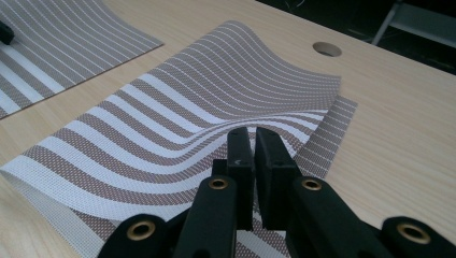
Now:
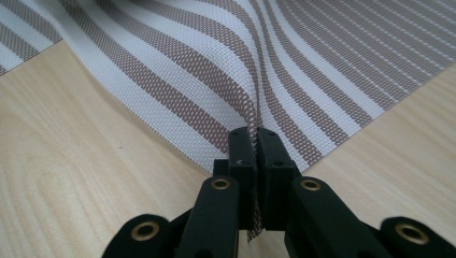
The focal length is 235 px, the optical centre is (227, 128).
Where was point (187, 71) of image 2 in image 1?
[121, 144]
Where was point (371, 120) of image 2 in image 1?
hidden
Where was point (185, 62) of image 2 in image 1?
[119, 139]
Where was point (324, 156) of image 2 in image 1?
hidden
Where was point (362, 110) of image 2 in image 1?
hidden
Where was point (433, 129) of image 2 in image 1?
hidden
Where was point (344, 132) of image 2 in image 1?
hidden
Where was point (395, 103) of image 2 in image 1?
hidden
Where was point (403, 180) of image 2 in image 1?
hidden
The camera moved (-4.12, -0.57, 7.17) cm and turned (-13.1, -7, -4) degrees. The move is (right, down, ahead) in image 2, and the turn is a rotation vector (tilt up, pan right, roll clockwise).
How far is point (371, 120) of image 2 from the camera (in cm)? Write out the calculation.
Same point in image 1: hidden, so can't triangulate
Estimated depth ≈ 14.6 cm
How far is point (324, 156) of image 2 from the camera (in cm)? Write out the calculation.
Same point in image 1: hidden, so can't triangulate
Estimated depth ≈ 13.4 cm
